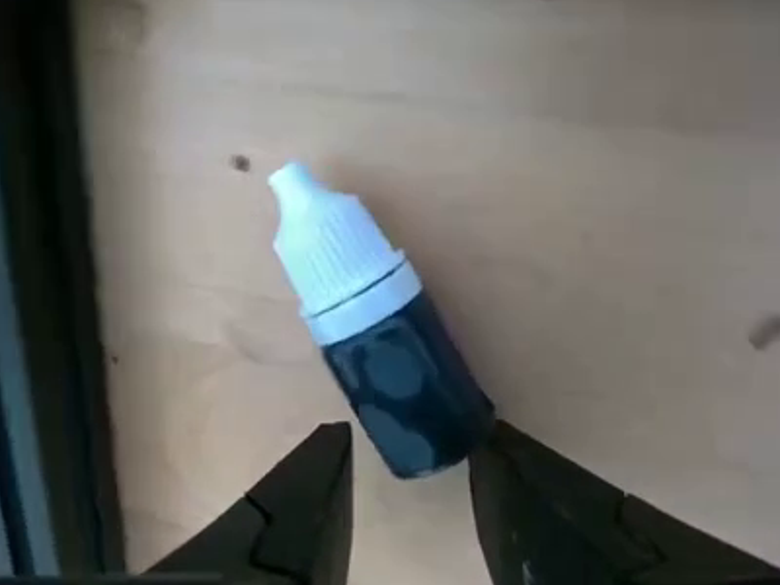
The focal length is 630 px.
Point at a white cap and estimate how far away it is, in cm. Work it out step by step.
Location: (336, 252)
Edges: (280, 256), (361, 205)
Apparent span = √((361 − 280)² + (256 − 205)²) = 96 px
Actual span ≈ 1.4 cm
Distance from the camera = focal length × actual span ÷ apparent span = 630 × 1.4 ÷ 96 = 9.2 cm
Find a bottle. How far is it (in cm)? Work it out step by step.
Location: (418, 402)
Edges: (284, 168), (454, 462)
Apparent span = √((454 − 284)² + (462 − 168)²) = 340 px
Actual span ≈ 5.0 cm
Distance from the camera = focal length × actual span ÷ apparent span = 630 × 5.0 ÷ 340 = 9.3 cm
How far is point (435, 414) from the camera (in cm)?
9.1
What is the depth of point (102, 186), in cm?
11.3
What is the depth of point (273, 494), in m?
0.076
